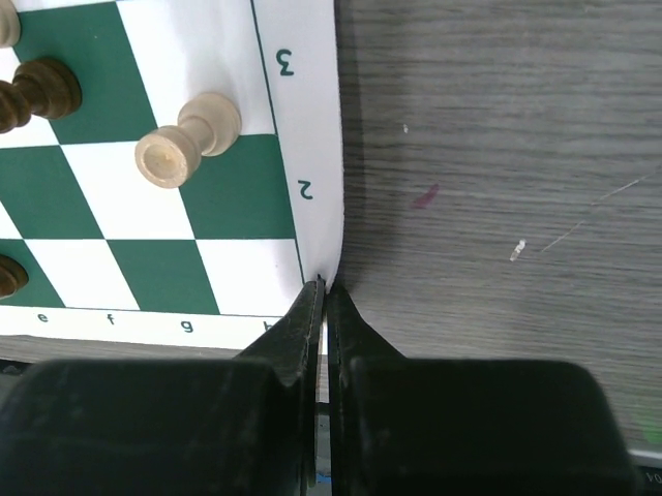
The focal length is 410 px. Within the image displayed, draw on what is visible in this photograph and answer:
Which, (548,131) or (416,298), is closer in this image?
(548,131)

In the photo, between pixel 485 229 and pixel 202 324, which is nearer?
pixel 485 229

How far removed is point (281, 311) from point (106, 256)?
0.07 m

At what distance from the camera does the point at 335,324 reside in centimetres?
10.4

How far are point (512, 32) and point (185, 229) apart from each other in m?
0.12

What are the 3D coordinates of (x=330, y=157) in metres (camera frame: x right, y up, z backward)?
(-0.001, 0.026, -0.119)

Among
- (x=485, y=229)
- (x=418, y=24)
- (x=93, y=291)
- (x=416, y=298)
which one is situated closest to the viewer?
(x=418, y=24)

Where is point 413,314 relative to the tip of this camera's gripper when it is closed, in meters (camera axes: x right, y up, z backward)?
(0.033, -0.007, -0.002)

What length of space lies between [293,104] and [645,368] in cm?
15.7

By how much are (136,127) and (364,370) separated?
4.64 inches

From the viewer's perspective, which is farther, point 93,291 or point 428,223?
point 93,291

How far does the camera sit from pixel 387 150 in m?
0.12

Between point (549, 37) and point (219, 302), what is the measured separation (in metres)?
0.14

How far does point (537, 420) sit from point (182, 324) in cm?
16.4

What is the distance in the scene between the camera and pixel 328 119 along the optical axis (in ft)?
0.37

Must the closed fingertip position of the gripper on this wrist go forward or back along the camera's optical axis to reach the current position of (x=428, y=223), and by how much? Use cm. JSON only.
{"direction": "back", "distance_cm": 2.1}

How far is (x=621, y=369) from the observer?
5.94 inches

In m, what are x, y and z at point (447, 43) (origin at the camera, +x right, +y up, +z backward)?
(0.028, 0.050, -0.099)

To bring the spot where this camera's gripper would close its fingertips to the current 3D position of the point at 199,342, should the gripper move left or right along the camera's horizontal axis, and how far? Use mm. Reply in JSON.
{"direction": "left", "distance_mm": 56}

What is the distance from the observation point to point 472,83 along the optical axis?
0.338 feet

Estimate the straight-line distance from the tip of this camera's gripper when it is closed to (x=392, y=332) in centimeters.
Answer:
3.1

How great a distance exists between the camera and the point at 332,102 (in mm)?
109

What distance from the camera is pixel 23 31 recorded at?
0.365 ft

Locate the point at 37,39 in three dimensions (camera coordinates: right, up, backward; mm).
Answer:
(-82, 58, -112)

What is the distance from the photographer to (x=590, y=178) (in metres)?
0.11

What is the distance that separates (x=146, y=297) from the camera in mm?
167

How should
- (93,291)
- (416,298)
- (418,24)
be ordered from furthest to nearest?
(93,291), (416,298), (418,24)
